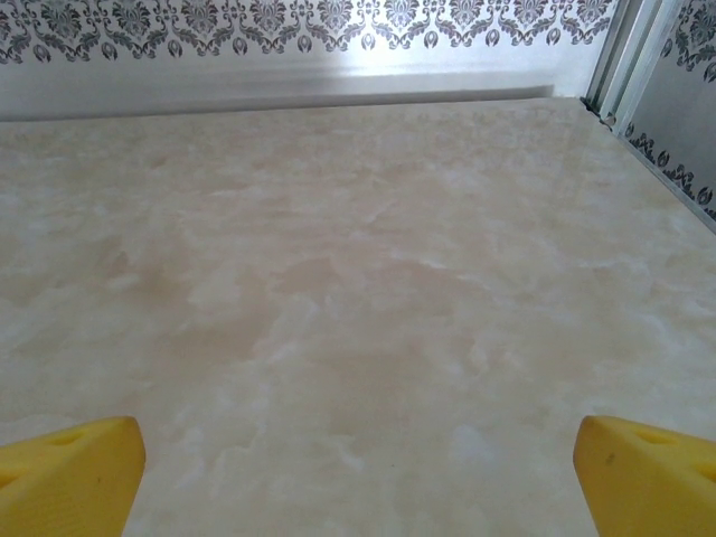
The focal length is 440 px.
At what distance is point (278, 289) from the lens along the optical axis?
24.2cm

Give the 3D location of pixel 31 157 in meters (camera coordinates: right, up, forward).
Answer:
(-0.259, 0.092, 0.345)

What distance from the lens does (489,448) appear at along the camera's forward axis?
0.585ft

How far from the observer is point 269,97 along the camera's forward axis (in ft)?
1.429

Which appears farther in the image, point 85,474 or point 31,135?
point 31,135

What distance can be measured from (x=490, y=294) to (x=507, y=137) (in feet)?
0.605

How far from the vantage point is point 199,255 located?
262 millimetres

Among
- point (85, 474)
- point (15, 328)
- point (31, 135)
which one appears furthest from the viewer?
point (31, 135)

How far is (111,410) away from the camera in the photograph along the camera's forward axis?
191 millimetres

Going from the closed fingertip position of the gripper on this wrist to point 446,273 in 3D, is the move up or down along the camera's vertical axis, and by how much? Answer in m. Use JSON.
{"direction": "up", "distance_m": 0.035}

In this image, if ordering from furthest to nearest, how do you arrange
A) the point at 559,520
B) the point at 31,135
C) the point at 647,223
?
the point at 31,135 → the point at 647,223 → the point at 559,520

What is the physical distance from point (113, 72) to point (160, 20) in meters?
0.069

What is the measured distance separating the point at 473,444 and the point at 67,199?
30.5cm

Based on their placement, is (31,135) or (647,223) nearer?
(647,223)

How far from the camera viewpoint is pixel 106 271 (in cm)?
25.3

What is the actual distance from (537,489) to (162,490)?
0.143 meters

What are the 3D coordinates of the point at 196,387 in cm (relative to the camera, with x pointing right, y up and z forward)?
(-7.3, -5.2, 19.9)

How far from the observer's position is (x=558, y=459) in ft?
0.572

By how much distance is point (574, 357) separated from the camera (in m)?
0.209

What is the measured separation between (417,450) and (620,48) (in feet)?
1.429

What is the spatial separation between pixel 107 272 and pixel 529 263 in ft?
0.801

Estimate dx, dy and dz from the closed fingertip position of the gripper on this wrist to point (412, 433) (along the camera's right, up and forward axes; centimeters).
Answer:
(2.2, -3.1, 8.9)

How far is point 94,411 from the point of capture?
0.191 m

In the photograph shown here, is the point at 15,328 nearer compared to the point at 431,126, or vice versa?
the point at 15,328

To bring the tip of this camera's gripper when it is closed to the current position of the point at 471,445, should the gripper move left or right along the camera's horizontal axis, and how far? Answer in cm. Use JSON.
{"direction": "right", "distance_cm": 4.6}

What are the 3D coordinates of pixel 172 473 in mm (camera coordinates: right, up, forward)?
(-73, -79, 172)

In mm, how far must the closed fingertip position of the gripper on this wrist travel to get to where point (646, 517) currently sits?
52
